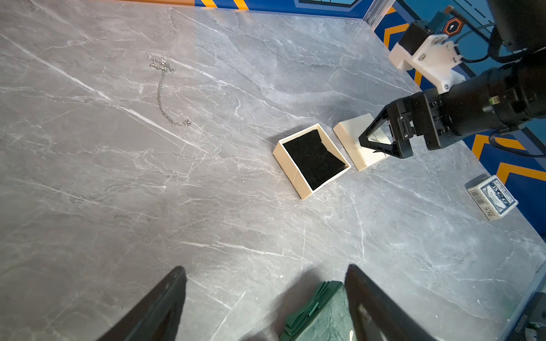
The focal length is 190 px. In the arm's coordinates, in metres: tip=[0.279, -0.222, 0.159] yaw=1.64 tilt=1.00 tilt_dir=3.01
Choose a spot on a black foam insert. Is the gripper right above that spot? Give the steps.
Black foam insert: pixel (317, 164)
Going straight down, the gripper lands at: (229, 278)
Gap right in the image ~ 0.115 m
Gap up in the image ~ 0.141 m
Image right, in the arm's axes = (cos(yaw), sin(yaw)) = (cos(1.64), sin(1.64)) = (-0.069, 0.998)
Image up, in the arm's axes = (-sin(yaw), cos(yaw)) = (-0.998, -0.069)
Move = gap right * image right + gap up * image up = 0.115 * (-0.069, 0.998) + 0.141 * (-0.998, -0.069) = (-0.149, 0.105) m
Goal = tip + move = (0.279, -0.222) + (-0.149, 0.105) = (0.130, -0.117) m
Distance to move = sqrt((-0.149)**2 + 0.105**2) = 0.182 m
Lined up (within 0.02 m)? 0.182 >= 0.02, so no
